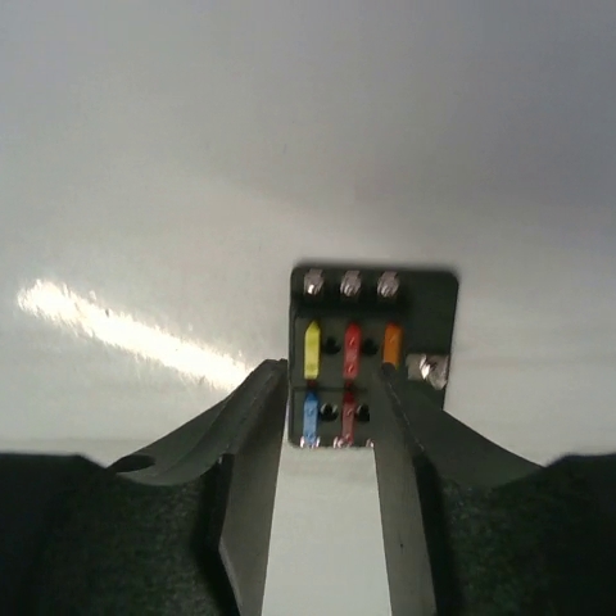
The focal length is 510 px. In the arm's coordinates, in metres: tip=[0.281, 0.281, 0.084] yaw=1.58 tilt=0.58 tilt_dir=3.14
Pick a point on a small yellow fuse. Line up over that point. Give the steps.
Small yellow fuse: pixel (312, 334)
Going straight down, the gripper lands at: (323, 311)
Offset right in the picture ≈ -0.004 m
Offset up in the picture ≈ -0.008 m
Picture right, in the arm's axes = (cos(yaw), sin(yaw)) = (cos(1.58), sin(1.58)) = (-0.009, 1.000)
Picture up, in the arm's axes = (-sin(yaw), cos(yaw)) = (-1.000, -0.009)
Move = offset right × picture right + offset up × picture up = -0.004 × (-0.009, 1.000) + (-0.008) × (-1.000, -0.009) = (0.008, -0.004) m
Goal = tip + move = (0.281, 0.281) + (0.008, -0.004) = (0.289, 0.277) m
Distance to move = √(0.008² + (-0.004)²) = 0.009 m
Lined up to begin with (within 0.02 m)? 0.009 < 0.02, so yes
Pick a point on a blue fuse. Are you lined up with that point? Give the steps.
Blue fuse: pixel (312, 403)
Going straight down, the gripper lands at: (323, 311)
Offset right in the picture ≈ -0.005 m
Offset up in the picture ≈ -0.039 m
Picture right, in the arm's axes = (cos(yaw), sin(yaw)) = (cos(1.58), sin(1.58)) = (-0.009, 1.000)
Picture up, in the arm's axes = (-sin(yaw), cos(yaw)) = (-1.000, -0.009)
Move = offset right × picture right + offset up × picture up = -0.005 × (-0.009, 1.000) + (-0.039) × (-1.000, -0.009) = (0.039, -0.005) m
Goal = tip + move = (0.281, 0.281) + (0.039, -0.005) = (0.320, 0.276) m
Distance to move = √(0.039² + (-0.005)²) = 0.039 m
Lined up (within 0.02 m)? 0.039 ≥ 0.02, so no
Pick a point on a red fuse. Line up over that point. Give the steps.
Red fuse: pixel (352, 334)
Going straight down, the gripper lands at: (323, 311)
Offset right in the picture ≈ 0.012 m
Offset up in the picture ≈ -0.010 m
Picture right, in the arm's axes = (cos(yaw), sin(yaw)) = (cos(1.58), sin(1.58)) = (-0.009, 1.000)
Picture up, in the arm's axes = (-sin(yaw), cos(yaw)) = (-1.000, -0.009)
Move = offset right × picture right + offset up × picture up = 0.012 × (-0.009, 1.000) + (-0.010) × (-1.000, -0.009) = (0.010, 0.012) m
Goal = tip + move = (0.281, 0.281) + (0.010, 0.012) = (0.291, 0.293) m
Distance to move = √(0.010² + 0.012²) = 0.016 m
Lined up to begin with (within 0.02 m)? 0.016 < 0.02, so yes
